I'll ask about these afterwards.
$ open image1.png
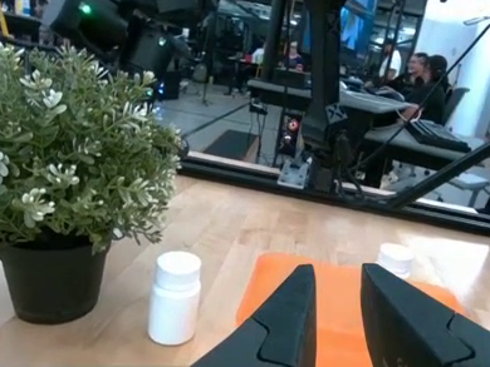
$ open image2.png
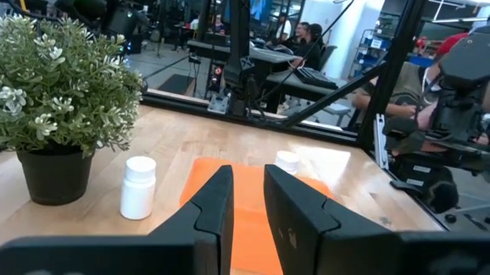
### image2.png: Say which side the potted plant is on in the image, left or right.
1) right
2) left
2

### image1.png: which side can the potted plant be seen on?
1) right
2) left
2

